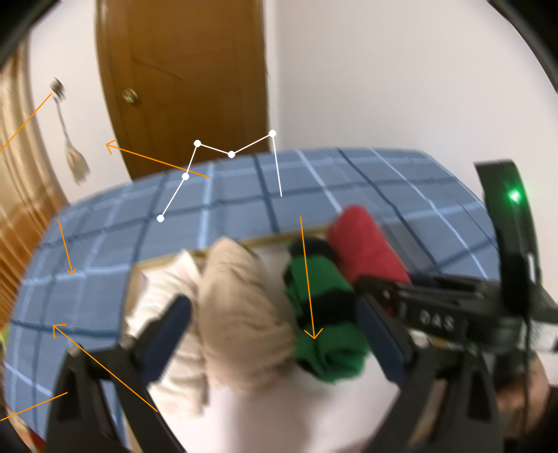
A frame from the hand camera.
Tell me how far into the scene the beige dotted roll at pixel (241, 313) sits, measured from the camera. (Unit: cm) approx. 16 centimetres
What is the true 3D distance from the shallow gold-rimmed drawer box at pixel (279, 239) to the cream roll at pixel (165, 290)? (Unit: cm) approx. 15 centimetres
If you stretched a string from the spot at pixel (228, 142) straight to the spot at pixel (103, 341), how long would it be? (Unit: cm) approx. 119 centimetres
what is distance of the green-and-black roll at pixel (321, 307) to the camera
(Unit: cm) approx. 16 centimetres
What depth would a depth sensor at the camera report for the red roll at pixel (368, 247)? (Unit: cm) approx. 21 centimetres
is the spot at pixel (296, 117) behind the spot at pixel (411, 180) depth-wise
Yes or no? yes
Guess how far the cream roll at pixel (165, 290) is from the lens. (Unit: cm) approx. 18 centimetres
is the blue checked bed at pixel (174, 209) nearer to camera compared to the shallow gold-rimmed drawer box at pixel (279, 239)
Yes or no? no
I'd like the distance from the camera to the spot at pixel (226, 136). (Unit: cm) approx. 112 centimetres
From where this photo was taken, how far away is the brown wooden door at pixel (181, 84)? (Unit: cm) approx. 81 centimetres
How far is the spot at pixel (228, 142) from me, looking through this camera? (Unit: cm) approx. 115 centimetres
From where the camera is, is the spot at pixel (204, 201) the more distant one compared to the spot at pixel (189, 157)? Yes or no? no
